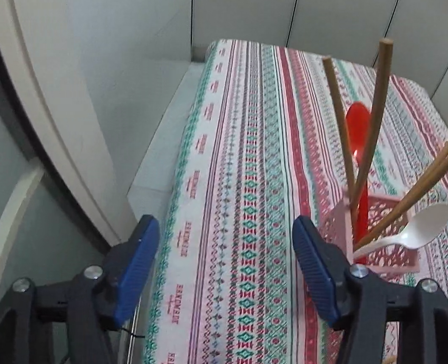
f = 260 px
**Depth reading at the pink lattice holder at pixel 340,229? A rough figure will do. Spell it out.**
Seven inches.

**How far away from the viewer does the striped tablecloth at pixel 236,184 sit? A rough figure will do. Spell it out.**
Twelve inches.

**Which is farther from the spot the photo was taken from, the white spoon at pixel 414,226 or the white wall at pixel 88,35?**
The white wall.

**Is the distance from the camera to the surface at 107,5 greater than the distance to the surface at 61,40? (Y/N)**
Y.

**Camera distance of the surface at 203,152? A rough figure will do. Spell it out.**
Thirteen inches.

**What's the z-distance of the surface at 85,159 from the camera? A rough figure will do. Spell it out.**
Eight inches.

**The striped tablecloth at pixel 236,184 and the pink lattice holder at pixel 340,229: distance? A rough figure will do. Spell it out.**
Six inches.

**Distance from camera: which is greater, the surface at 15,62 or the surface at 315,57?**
The surface at 315,57.

